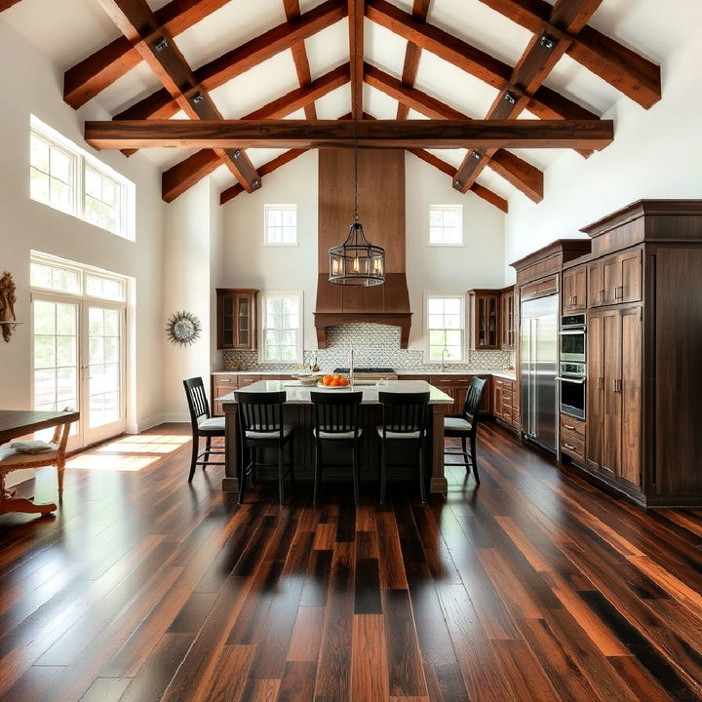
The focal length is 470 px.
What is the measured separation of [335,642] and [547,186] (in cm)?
708

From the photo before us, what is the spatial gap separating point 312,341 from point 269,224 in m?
2.35

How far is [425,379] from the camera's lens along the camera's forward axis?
8062mm

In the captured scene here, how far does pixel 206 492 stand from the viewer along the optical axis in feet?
13.7

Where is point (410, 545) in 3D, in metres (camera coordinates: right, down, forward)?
(0.39, 1.28, 3.07)

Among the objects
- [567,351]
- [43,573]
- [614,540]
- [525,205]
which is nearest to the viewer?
[43,573]

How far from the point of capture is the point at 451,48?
213 inches

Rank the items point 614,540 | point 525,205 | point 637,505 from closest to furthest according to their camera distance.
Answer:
point 614,540 → point 637,505 → point 525,205

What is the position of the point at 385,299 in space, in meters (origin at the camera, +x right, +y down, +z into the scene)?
(0.59, -0.88, 8.05)

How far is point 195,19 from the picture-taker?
15.0 feet

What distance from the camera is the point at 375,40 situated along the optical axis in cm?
618

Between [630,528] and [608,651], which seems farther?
[630,528]

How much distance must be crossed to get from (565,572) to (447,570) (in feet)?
2.23

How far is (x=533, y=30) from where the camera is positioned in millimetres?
4543

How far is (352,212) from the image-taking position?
325 inches

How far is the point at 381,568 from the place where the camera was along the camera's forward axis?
2746 millimetres

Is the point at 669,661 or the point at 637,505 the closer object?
the point at 669,661

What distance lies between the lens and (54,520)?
11.5ft

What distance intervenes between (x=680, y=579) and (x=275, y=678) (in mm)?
2299

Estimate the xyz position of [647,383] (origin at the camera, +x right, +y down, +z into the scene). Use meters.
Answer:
(2.40, 0.26, 3.79)

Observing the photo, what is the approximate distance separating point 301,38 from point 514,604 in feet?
19.7

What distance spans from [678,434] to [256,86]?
6.46 metres

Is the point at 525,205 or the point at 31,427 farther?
the point at 525,205
